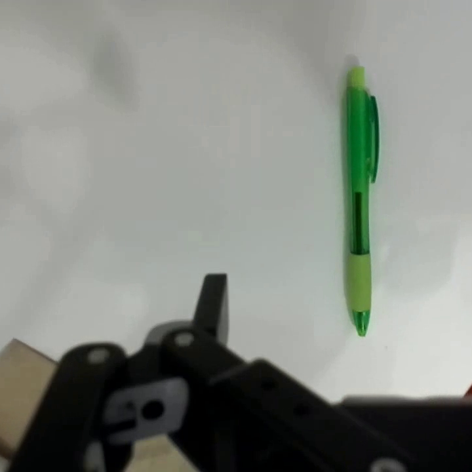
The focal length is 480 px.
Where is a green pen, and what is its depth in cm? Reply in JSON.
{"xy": [362, 105], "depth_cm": 22.6}
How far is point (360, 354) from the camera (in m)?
0.279
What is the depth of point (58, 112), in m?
0.226
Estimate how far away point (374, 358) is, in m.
0.281
